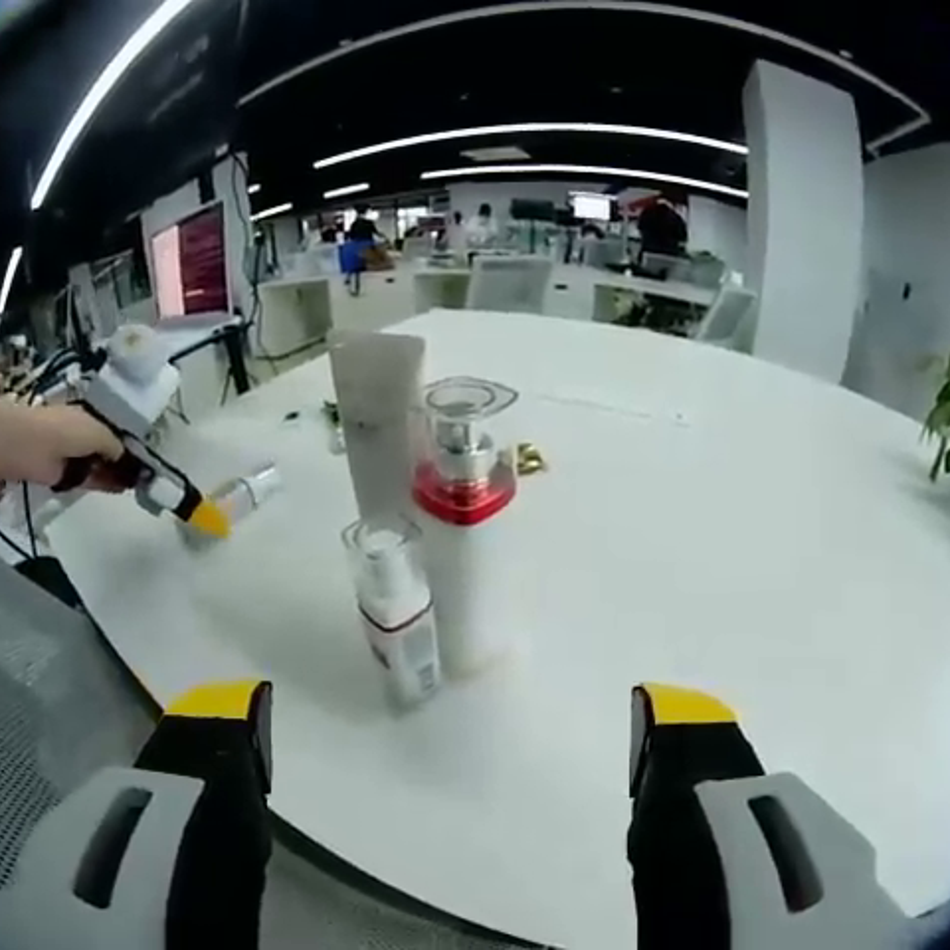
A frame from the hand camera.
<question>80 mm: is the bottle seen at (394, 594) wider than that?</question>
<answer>No</answer>
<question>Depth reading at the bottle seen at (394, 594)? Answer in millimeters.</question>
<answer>168</answer>
